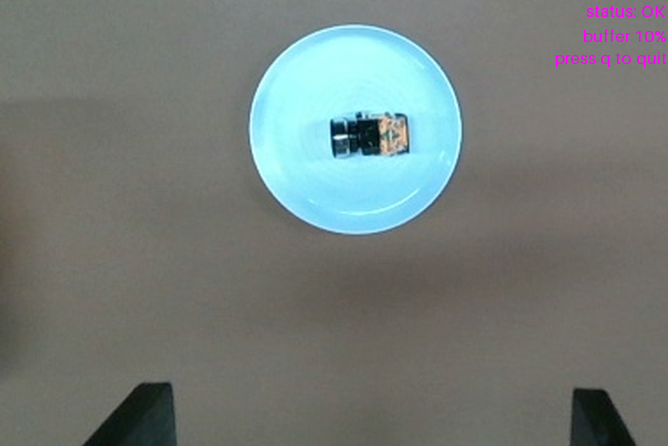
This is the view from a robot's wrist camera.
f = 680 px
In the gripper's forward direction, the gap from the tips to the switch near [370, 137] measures 0.434 m.
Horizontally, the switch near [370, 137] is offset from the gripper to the left.
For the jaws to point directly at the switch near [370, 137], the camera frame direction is up.
